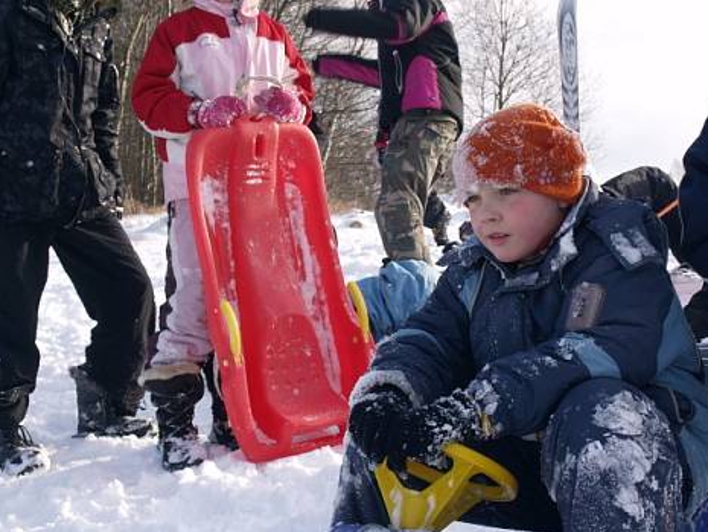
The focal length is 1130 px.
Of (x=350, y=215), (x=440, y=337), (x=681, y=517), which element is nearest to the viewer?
(x=681, y=517)

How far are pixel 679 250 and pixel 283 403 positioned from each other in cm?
186

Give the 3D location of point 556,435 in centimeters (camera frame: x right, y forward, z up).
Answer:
(36, 200, -30)

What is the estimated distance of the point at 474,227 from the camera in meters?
2.36

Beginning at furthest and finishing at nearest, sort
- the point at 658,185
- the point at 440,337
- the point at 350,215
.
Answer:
the point at 350,215 → the point at 658,185 → the point at 440,337

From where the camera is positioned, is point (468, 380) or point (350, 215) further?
point (350, 215)

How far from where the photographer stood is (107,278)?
4.24 metres

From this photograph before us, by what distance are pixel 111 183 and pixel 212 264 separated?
0.58 meters

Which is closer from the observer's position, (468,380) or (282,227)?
(468,380)

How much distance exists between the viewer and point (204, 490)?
3.52m

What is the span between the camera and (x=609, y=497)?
1874 mm

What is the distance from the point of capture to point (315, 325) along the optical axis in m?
4.22

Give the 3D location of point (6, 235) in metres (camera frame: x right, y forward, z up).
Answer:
(-1.19, 4.01, 0.10)

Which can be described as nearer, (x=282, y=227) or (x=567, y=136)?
(x=567, y=136)

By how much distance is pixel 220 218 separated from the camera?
417 cm

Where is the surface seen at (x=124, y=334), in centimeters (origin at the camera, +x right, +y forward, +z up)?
(-85, 428, -26)

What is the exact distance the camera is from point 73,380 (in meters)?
4.87

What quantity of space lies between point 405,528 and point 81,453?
227cm

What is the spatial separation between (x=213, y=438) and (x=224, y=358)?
398mm

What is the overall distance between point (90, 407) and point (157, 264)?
438cm

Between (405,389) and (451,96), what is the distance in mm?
3206

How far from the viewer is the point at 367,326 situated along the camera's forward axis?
4170 millimetres

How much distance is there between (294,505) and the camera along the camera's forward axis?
3.33m
